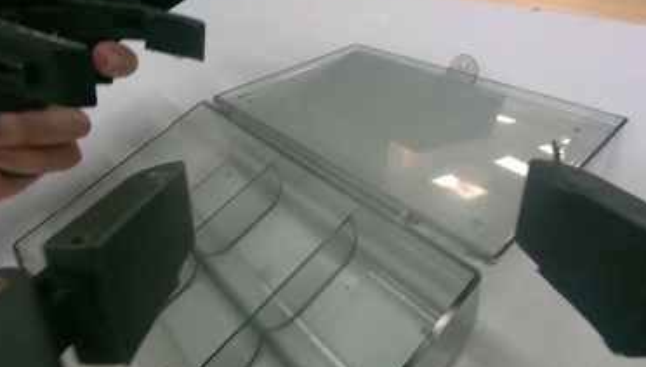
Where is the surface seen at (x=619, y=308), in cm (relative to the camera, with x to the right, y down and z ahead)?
(5.2, 2.2, 6.5)

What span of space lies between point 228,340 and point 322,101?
0.167 meters

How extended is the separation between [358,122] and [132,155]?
5.26 inches

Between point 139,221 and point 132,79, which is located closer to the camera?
point 139,221

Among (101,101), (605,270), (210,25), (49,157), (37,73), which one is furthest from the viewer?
(210,25)

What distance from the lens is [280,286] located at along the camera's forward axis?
0.180m

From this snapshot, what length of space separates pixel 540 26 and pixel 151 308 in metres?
0.279

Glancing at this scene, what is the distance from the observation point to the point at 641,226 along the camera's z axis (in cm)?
6.0

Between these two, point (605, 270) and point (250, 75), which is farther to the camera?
point (250, 75)

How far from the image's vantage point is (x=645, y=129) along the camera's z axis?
0.177 metres

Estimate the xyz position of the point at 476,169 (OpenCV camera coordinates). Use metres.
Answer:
(0.078, -0.007, 0.191)

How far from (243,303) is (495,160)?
143mm

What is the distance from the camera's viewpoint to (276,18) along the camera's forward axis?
1.219ft

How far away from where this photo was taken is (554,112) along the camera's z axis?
199 mm

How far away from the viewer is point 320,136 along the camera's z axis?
242 millimetres

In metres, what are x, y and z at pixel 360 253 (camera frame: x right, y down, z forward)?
(0.018, 0.033, 0.179)

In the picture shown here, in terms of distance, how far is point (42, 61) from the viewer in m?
0.138

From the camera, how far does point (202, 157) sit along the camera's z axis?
0.263 metres

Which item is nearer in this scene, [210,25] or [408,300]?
[408,300]

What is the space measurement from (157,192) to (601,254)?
3.41 inches

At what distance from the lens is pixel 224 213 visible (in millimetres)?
221

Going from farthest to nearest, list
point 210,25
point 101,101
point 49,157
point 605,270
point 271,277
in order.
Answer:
point 210,25
point 101,101
point 49,157
point 271,277
point 605,270
